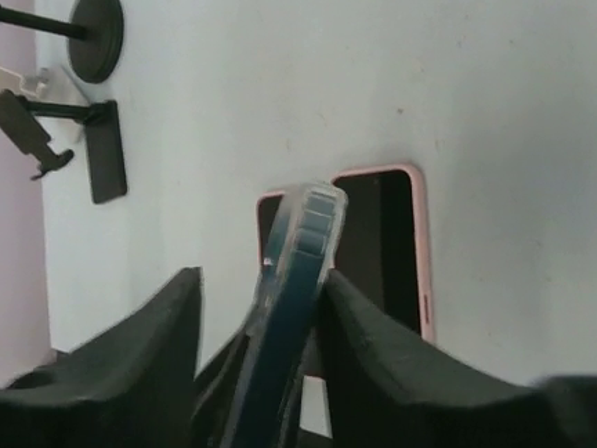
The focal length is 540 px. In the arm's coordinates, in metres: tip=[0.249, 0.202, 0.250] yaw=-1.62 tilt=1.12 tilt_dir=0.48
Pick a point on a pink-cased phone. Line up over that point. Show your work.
Pink-cased phone: at (383, 244)
Spot straight below the gripper: (556, 246)
Gap right in the image ≈ -0.112 m
Gap up in the image ≈ -0.002 m
Image right, in the arm's axes = (cos(yaw), sin(yaw)) = (cos(-1.62), sin(-1.62)) = (-0.049, -0.999)
Image up, in the arm's axes = (-sin(yaw), cos(yaw)) = (0.999, -0.049)
Move = gap right × image right + gap up × image up = -0.112 × (-0.049, -0.999) + (-0.002) × (0.999, -0.049) = (0.003, 0.112) m
New position = tip + move = (0.249, 0.202) + (0.003, 0.112) = (0.252, 0.314) m
Length of the move = √(0.003² + 0.112²) = 0.112 m
Lined up before moving (within 0.02 m)? 0.112 ≥ 0.02, so no
